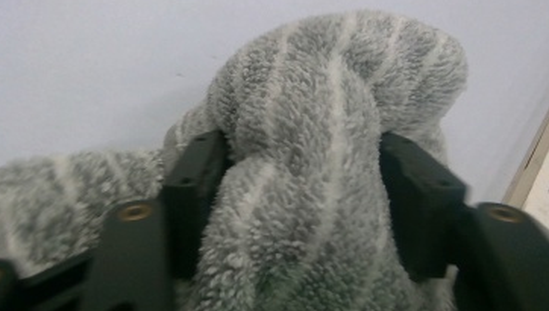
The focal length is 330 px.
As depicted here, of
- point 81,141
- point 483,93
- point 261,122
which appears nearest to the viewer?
point 261,122

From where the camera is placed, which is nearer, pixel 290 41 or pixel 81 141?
pixel 290 41

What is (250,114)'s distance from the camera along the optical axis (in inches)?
3.43

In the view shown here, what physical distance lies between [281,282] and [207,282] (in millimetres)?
16

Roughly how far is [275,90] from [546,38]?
0.204 meters

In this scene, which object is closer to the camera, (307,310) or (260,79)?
(307,310)

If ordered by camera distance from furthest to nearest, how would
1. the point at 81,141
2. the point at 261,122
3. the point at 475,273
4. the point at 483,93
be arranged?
the point at 483,93 → the point at 81,141 → the point at 261,122 → the point at 475,273

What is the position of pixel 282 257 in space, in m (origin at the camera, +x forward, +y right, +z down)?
(0.070, 0.002, 0.022)

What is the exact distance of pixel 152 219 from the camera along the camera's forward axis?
72 millimetres

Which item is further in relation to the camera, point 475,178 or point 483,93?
point 483,93

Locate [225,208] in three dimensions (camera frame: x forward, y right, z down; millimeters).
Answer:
(76, -11, 12)

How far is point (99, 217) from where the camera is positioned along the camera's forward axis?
0.100 m

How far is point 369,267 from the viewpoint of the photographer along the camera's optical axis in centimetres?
7.1

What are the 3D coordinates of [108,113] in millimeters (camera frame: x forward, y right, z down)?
(153, -77, -20)

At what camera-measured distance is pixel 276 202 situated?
7.5 cm

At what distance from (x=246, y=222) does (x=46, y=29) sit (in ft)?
0.563

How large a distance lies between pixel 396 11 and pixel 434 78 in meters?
0.123

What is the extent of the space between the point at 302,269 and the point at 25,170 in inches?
3.79

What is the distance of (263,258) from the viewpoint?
7.0 cm

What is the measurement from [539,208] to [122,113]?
0.183 meters

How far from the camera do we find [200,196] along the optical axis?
7.6 centimetres

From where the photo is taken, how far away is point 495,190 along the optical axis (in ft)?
0.483

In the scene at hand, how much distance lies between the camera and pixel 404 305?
0.236 ft
